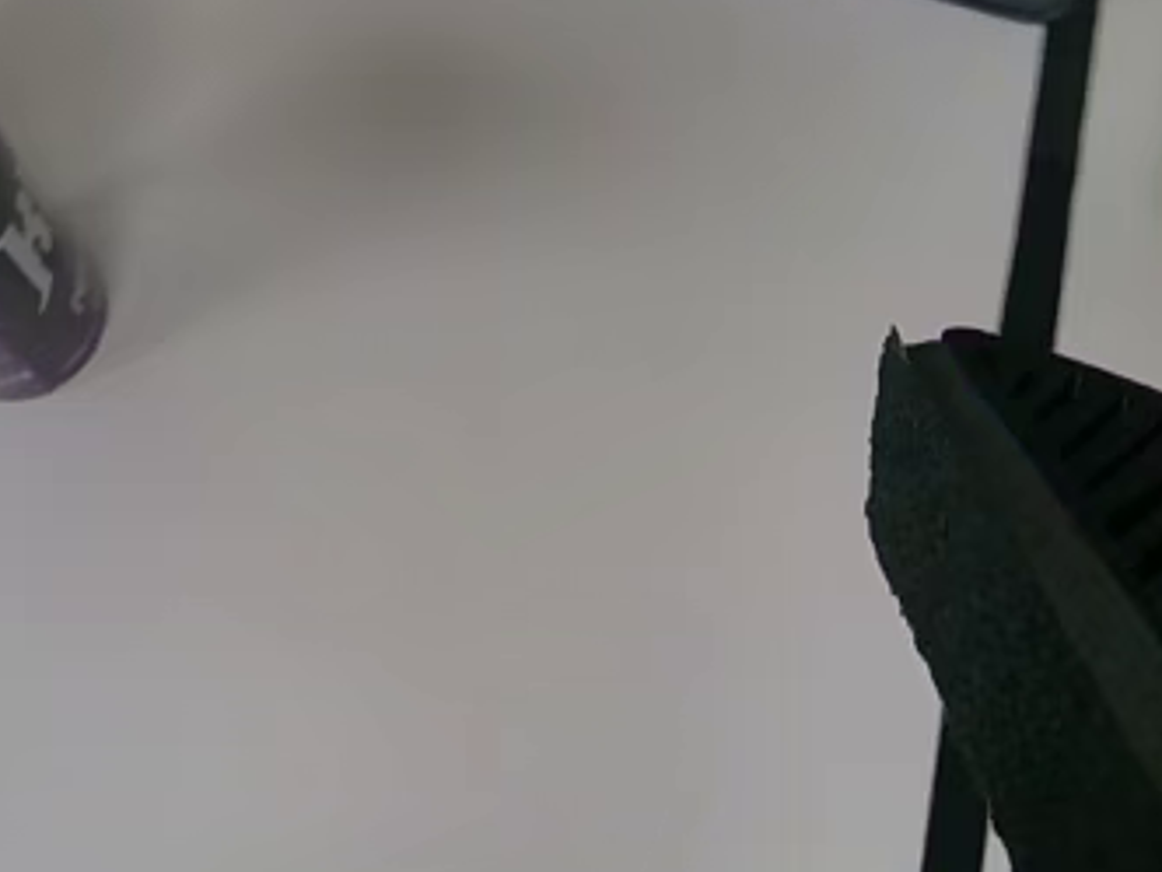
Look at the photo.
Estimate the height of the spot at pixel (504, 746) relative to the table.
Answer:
approx. 0.0 centimetres
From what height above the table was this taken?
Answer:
approx. 41.7 centimetres
